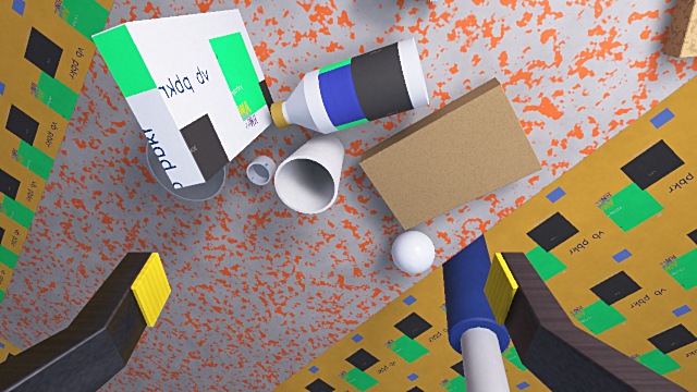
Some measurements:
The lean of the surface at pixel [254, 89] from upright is 0 degrees.
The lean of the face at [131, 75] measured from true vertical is 90 degrees.
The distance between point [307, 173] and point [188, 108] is 18.5 cm.
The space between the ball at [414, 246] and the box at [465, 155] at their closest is 1.1 cm.
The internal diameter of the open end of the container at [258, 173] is 2.8 cm.
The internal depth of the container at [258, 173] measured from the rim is 1.7 cm.
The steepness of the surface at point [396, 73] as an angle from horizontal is 19 degrees.
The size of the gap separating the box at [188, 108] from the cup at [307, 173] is 3.8 cm.
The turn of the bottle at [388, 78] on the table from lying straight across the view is 19 degrees.
